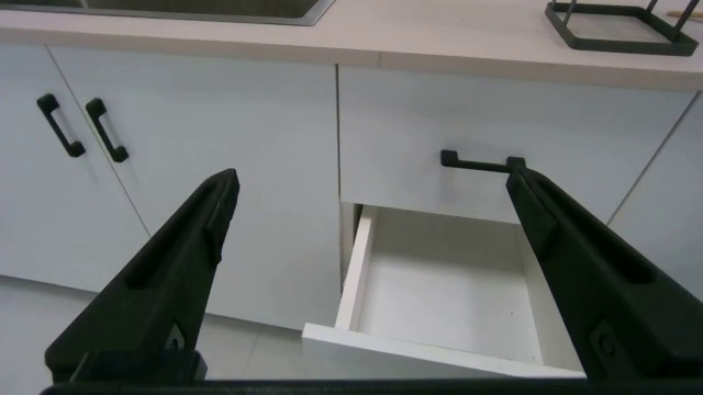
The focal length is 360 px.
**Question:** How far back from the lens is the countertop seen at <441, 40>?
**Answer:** Relative to the camera, the countertop seen at <441, 40> sits at a depth of 15.8 inches.

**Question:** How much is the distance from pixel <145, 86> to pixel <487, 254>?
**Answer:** The distance from pixel <145, 86> to pixel <487, 254> is 24.8 inches.

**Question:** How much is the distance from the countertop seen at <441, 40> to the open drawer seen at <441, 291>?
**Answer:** The segment joining the countertop seen at <441, 40> and the open drawer seen at <441, 291> has a length of 16.4 inches.

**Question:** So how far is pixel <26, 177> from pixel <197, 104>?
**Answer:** distance from pixel <26, 177> to pixel <197, 104> is roughly 16.8 inches

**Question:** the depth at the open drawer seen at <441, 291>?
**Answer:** From where the picture was taken, the open drawer seen at <441, 291> is about 25.0 inches away.

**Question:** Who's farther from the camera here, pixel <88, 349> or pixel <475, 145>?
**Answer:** Between pixel <88, 349> and pixel <475, 145>, the greater distance from the camera belongs to pixel <475, 145>.

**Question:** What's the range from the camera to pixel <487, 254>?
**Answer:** Measured from the camera, pixel <487, 254> is 27.2 inches away.

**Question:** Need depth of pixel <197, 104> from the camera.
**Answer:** The z-distance from the camera to pixel <197, 104> is 18.9 inches.

